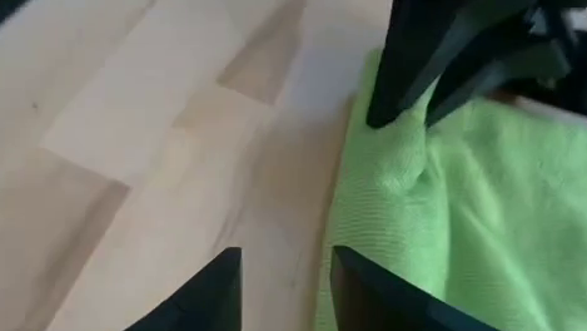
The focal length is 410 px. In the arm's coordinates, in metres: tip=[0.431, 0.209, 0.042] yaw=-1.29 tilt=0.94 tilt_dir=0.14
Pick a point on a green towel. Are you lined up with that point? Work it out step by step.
Green towel: pixel (491, 203)
Going straight down, the gripper lands at: (253, 313)
Offset right in the image ~ 0.113 m
Offset up in the image ~ 0.055 m
Image right, in the arm's axes = (cos(yaw), sin(yaw)) = (cos(-1.29), sin(-1.29)) = (0.277, -0.961)
Image up, in the arm's axes = (-sin(yaw), cos(yaw)) = (0.961, 0.277)
Move = offset right * image right + offset up * image up = 0.113 * (0.277, -0.961) + 0.055 * (0.961, 0.277) = (0.084, -0.093) m
Goal = tip + move = (0.431, 0.209) + (0.084, -0.093) = (0.515, 0.116) m
Length of the move = sqrt(0.084**2 + (-0.093)**2) = 0.125 m
Lined up (within 0.02 m)? 0.125 >= 0.02, so no
